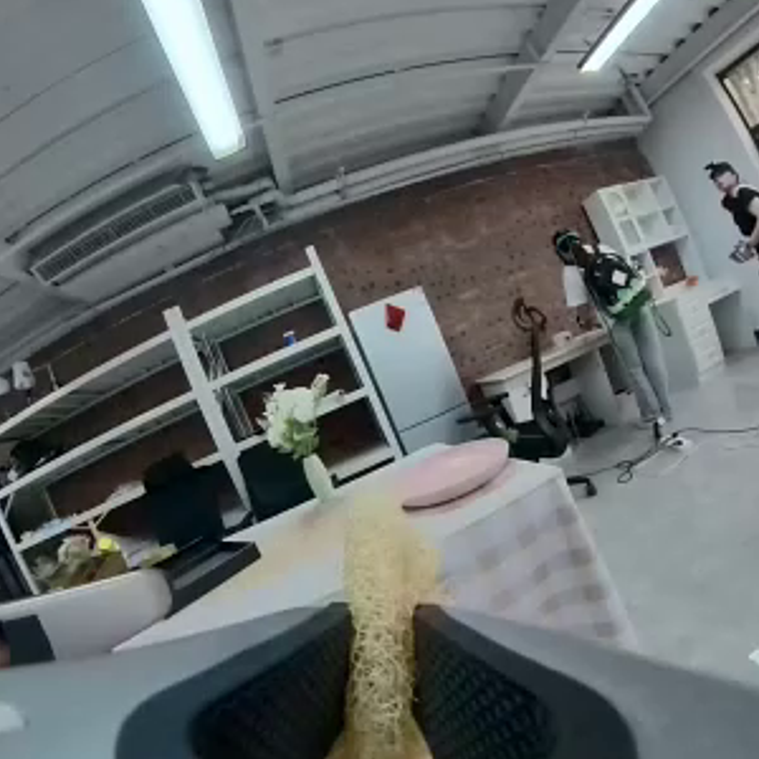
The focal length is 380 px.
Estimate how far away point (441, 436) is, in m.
2.476
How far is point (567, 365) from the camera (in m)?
2.998
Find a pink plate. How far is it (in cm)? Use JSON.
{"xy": [476, 469], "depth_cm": 63.5}
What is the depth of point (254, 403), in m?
2.871
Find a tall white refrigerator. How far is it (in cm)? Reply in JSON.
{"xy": [398, 330], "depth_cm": 242.4}
